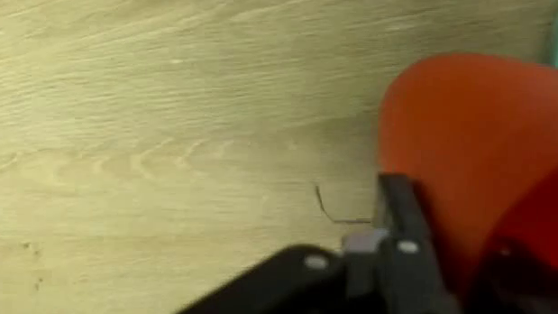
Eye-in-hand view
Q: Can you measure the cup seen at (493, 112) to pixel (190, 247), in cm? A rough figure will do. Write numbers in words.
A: twenty-nine centimetres
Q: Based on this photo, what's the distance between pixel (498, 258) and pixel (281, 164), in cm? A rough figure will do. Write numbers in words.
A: twenty-five centimetres
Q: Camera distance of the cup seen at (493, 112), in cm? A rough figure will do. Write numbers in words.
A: fifteen centimetres
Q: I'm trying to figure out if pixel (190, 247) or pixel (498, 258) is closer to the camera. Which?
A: pixel (498, 258)
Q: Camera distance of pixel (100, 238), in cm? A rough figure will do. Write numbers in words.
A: forty-three centimetres
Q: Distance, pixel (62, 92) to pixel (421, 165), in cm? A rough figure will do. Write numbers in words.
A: twenty-seven centimetres
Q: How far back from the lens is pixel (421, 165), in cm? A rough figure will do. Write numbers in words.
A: seventeen centimetres
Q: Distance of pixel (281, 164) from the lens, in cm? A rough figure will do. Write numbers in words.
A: thirty-seven centimetres
